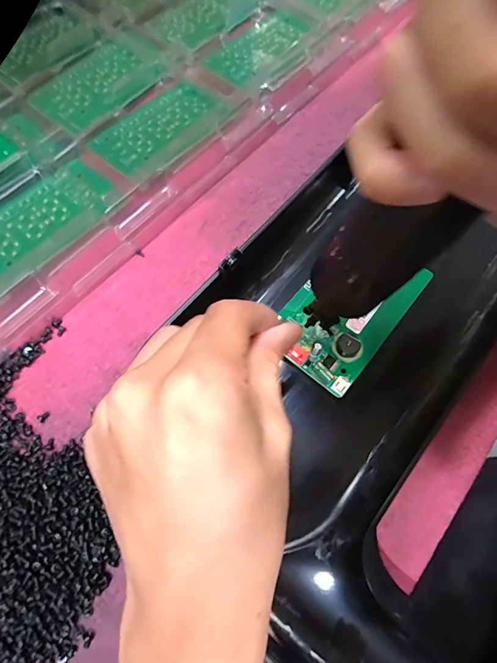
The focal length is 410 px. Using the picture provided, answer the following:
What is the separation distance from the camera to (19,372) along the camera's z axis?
24.1 cm

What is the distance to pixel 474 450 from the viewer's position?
0.769ft

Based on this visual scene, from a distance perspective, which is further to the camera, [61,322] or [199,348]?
[61,322]

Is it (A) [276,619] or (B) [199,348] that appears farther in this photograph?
(A) [276,619]

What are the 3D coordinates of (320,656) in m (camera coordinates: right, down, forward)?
(0.032, 0.147, 0.185)

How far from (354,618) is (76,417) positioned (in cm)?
17.7

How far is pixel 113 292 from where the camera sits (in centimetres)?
26.3

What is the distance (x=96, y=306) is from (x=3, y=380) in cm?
6.7

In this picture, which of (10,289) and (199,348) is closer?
(199,348)

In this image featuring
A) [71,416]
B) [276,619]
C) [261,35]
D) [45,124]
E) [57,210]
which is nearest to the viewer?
[276,619]

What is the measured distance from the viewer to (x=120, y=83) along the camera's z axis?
316 millimetres

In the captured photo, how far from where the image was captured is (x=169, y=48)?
0.329 meters

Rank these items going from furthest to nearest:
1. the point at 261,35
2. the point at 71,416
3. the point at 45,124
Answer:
the point at 261,35 > the point at 45,124 > the point at 71,416

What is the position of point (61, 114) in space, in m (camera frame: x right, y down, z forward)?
(-0.139, -0.162, 0.305)

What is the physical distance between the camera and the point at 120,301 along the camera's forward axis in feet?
0.853

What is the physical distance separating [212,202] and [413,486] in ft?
0.730

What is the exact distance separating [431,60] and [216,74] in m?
0.282

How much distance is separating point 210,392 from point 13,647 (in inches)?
6.66

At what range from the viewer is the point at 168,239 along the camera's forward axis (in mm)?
279

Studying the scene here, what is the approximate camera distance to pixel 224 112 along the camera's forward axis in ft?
0.995

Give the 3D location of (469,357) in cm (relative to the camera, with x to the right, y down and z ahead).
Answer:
(14.4, 1.7, 26.7)

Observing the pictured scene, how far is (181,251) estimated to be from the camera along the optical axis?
10.83 inches

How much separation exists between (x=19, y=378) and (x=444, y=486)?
0.819 ft
